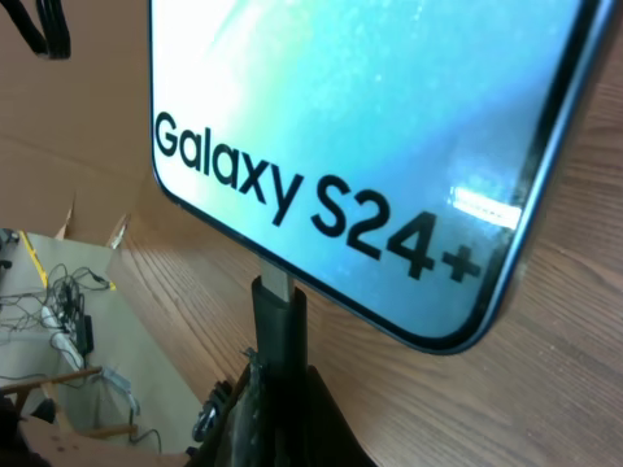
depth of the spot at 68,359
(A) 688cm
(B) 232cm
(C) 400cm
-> B
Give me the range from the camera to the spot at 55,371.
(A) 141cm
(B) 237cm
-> B
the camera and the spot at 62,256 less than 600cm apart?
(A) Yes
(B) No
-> A
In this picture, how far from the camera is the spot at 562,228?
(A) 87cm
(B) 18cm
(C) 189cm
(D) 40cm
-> D
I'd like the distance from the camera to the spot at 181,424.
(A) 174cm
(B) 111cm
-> A
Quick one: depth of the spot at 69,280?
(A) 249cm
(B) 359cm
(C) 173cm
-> A
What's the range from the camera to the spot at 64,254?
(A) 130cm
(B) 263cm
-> B
